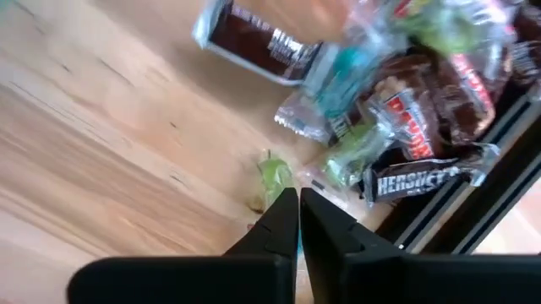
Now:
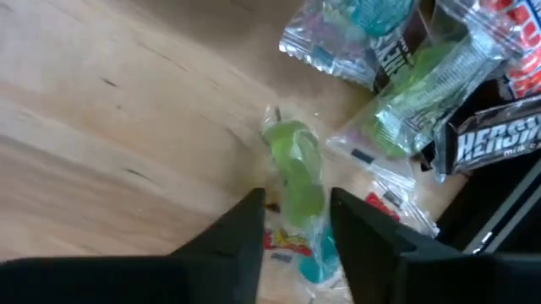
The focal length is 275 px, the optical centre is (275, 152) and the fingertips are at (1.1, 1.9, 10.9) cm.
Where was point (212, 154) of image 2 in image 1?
[226, 173]
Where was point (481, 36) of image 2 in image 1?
[384, 125]
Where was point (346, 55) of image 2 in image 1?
[313, 124]
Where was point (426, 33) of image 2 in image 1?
[361, 116]
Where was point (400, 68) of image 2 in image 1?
[345, 134]
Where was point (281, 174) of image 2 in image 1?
[267, 190]
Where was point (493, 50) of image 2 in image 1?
[390, 134]
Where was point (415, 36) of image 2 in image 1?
[355, 117]
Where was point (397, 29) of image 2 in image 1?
[344, 112]
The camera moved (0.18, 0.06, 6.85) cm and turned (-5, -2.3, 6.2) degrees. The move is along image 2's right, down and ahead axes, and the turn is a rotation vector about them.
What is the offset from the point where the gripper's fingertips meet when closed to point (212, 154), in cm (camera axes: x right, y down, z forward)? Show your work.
In image 1: (226, 173)
Lens distortion: small
With the camera's turn undone = (226, 173) rotated by (5, 2.3, -6.2) degrees = (239, 153)
Disparity in x = 239 - 212 = 27 px
Pixels from centre = 239 - 275 = -36 px
Depth = (focal length * move right - pixels from centre * move ahead) / disparity = (275 * 0.18 - (-36) * 6.85) / 27 = (49.5 - (-246.6)) / 27 = 296.1 / 27 = 11.0 cm
Right of the camera = (x - centre x) * depth / focal length = (212 - 275) * 11.0 / 275 = -2.5 cm
Down from the camera = (y - centre y) * depth / focal length = (154 - 152) * 11.0 / 275 = 0.1 cm
Offset = (right, down, depth) - fingertips = (-2.5, 0.1, 11.0) - (1.1, 1.9, 10.9) = (-3.6, -1.8, 0.1) cm
Would closing now pinch that exact spot? maybe
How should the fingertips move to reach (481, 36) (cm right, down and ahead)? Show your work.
In image 1: (384, 125)
Lens distortion: small
With the camera's turn undone = (384, 125) rotated by (5, 2.3, -6.2) degrees = (394, 87)
Disparity in x = 394 - 481 = -87 px
Pixels from centre = 394 - 275 = 119 px
Depth = (focal length * move right - pixels from centre * move ahead) / disparity = (275 * 0.18 - 119 * 6.85) / (-87) = (49.5 - 815.15) / (-87) = -765.65 / (-87) = 8.8 cm
Right of the camera = (x - centre x) * depth / focal length = (481 - 275) * 8.8 / 275 = 6.6 cm
Down from the camera = (y - centre y) * depth / focal length = (36 - 152) * 8.8 / 275 = -3.7 cm
Offset = (right, down, depth) - fingertips = (6.6, -3.7, 8.8) - (1.1, 1.9, 10.9) = (5.5, -5.6, -2.1) cm
Would closing now pinch that exact spot? no
